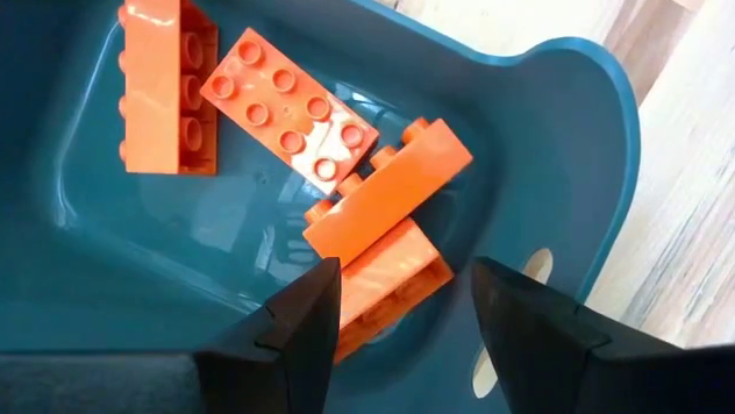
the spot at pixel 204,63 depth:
152 millimeters
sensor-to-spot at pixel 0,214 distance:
152 millimeters
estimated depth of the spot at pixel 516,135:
135 millimeters
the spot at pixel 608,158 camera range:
92 millimeters
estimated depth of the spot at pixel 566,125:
106 millimeters
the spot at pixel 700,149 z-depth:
165 millimeters
